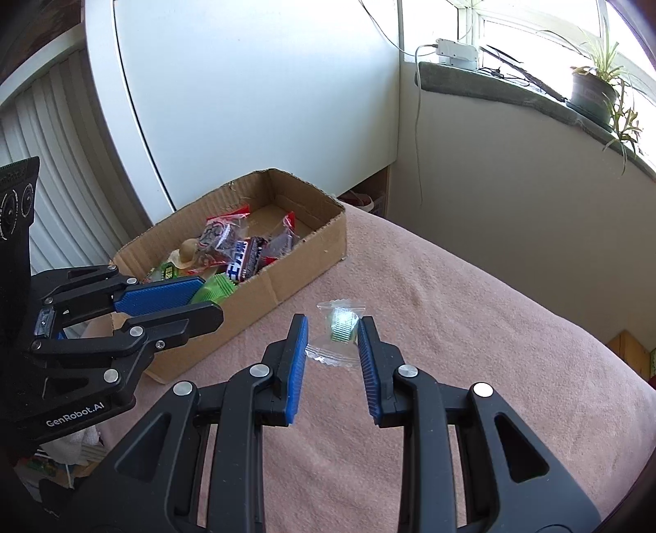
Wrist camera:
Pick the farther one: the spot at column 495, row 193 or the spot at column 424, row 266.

The spot at column 495, row 193.

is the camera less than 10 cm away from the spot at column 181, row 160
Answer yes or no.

No.

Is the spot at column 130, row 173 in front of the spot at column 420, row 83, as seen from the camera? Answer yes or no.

Yes.

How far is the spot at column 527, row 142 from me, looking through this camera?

39.8 cm.

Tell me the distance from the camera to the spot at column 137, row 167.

24.2 cm.

